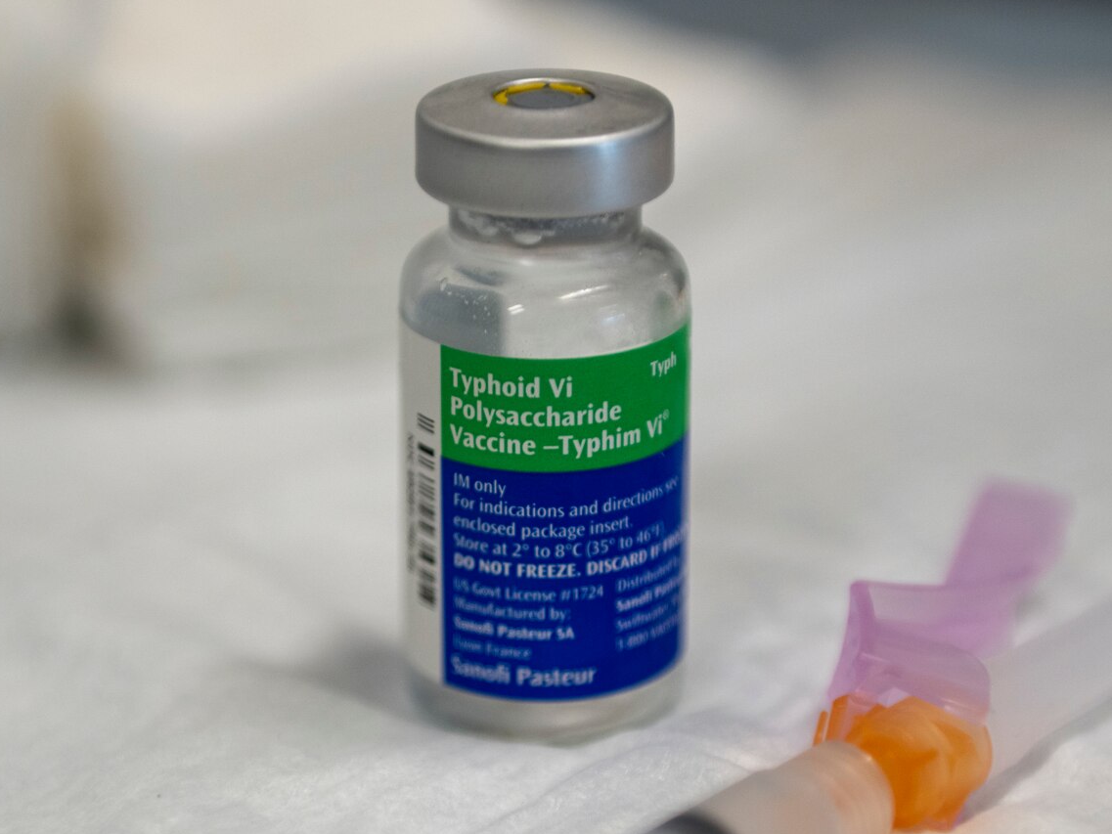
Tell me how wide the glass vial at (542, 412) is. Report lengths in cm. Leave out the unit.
2.2
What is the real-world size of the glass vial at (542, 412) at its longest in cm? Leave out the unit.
5.2
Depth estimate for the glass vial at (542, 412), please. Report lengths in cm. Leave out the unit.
22.6
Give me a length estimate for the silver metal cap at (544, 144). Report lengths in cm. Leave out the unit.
2.0
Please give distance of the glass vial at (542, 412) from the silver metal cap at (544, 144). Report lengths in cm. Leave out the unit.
2.2
